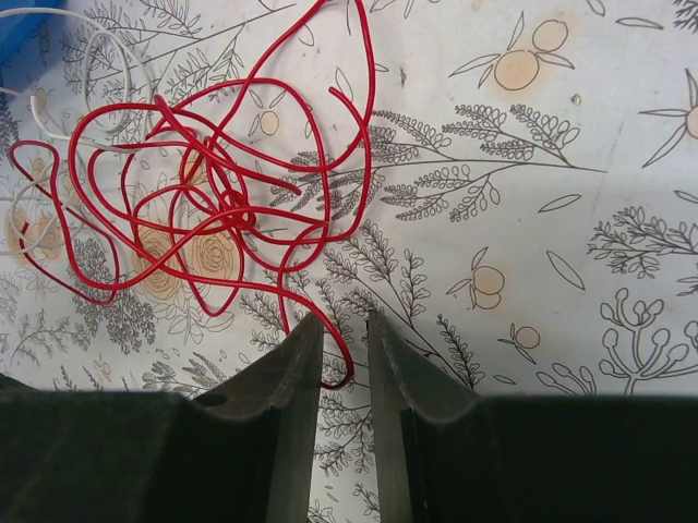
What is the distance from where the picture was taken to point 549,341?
4.89 inches

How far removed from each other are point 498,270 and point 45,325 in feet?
0.983

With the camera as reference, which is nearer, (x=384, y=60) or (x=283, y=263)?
(x=384, y=60)

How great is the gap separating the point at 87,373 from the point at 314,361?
21.6cm

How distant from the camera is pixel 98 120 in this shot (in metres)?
0.219

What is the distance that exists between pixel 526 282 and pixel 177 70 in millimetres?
165

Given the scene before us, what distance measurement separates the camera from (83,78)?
21.9cm

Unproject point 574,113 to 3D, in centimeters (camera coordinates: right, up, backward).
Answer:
(5.9, 4.0, -11.2)

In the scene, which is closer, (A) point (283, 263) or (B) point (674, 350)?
(B) point (674, 350)

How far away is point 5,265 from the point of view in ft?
0.997

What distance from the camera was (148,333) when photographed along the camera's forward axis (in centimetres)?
22.6

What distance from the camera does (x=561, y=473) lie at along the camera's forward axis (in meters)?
0.030

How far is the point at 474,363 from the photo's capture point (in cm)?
13.7

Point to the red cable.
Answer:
(207,185)

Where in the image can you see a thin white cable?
[127,82]

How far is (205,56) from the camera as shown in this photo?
17.4 cm

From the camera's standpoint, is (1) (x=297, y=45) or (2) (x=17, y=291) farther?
(2) (x=17, y=291)

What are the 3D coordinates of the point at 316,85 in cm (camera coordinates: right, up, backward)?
(-1.1, 6.3, -15.0)
